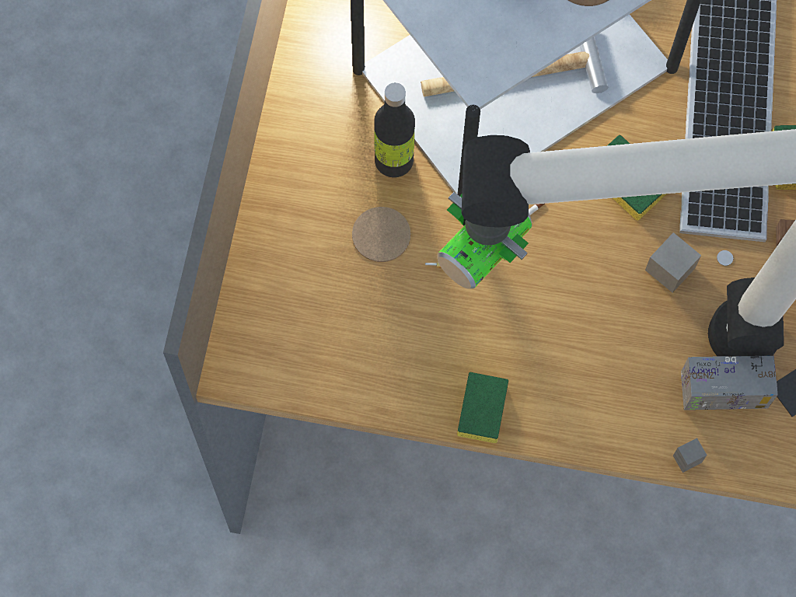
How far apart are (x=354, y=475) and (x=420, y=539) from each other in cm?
18.1

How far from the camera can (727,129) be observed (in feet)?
8.942

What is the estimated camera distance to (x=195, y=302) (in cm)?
244.4

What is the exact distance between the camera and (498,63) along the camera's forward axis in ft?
7.940

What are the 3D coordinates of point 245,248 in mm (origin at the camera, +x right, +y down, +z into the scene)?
(-230, -76, 2670)

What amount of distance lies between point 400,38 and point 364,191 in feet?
0.880

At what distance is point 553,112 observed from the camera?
274.1 centimetres

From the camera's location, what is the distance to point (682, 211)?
2683 mm

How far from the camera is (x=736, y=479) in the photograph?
100.59 inches

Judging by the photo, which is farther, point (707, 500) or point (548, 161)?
point (707, 500)

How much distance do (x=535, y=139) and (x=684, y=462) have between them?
1.821ft

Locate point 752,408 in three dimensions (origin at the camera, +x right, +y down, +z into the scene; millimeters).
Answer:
(518, 161, 2589)

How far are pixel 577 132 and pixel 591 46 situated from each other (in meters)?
0.137

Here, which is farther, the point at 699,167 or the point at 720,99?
the point at 720,99

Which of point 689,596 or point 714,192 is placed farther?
point 689,596

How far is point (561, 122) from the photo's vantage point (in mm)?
2735

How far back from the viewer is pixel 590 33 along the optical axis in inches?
95.95
